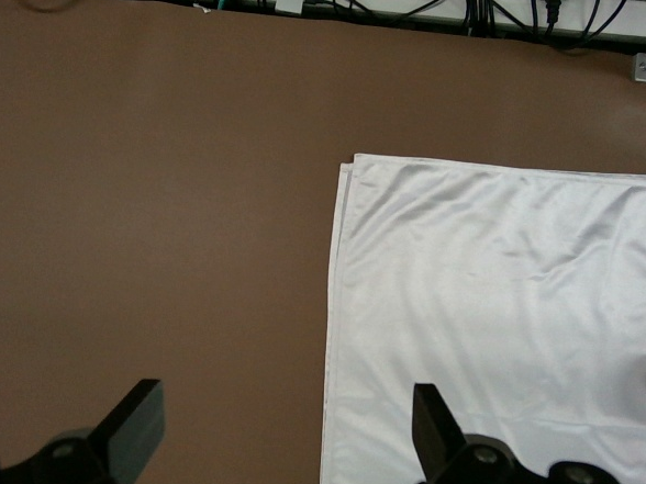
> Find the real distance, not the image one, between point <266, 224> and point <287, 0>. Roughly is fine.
13 inches
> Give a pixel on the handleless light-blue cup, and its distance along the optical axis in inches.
I can't spot any handleless light-blue cup.
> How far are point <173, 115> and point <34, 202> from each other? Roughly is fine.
9 inches
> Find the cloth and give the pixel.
<488, 302>
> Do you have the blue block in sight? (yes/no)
no
